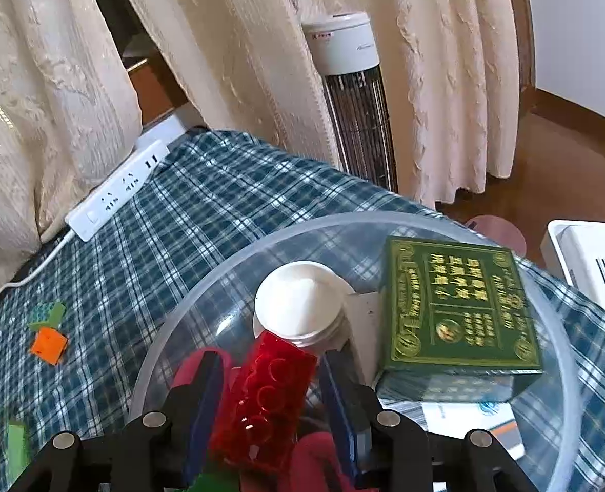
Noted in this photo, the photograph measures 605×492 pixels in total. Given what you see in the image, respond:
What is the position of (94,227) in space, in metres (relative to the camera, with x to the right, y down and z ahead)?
(-0.288, -0.033, 0.372)

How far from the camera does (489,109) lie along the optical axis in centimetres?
99.1

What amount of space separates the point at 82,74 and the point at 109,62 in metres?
0.049

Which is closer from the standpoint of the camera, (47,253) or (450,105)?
(47,253)

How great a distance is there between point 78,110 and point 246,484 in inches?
16.14

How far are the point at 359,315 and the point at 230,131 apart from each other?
37.2cm

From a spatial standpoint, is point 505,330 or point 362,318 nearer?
point 505,330

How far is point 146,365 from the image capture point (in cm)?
16.1

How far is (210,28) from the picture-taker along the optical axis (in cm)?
40.6

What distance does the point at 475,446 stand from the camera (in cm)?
6.0

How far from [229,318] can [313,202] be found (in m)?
0.123

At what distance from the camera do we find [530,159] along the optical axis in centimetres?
131.1

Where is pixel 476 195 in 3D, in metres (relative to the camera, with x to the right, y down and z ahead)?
(0.752, -0.233, 1.210)

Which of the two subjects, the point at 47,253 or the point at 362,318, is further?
the point at 47,253

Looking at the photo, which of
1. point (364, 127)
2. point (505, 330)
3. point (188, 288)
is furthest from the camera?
point (364, 127)

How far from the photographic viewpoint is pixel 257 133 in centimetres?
54.7

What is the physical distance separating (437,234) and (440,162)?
3.159 ft

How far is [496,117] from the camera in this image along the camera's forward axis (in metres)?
1.002

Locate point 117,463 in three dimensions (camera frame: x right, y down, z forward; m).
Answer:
(-0.042, 0.049, 0.051)

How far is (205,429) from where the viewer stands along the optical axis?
0.257 feet

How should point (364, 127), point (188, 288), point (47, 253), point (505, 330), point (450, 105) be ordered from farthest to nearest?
point (450, 105), point (364, 127), point (47, 253), point (188, 288), point (505, 330)

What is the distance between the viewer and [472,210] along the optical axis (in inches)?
46.09

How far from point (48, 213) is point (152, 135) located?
0.217 metres
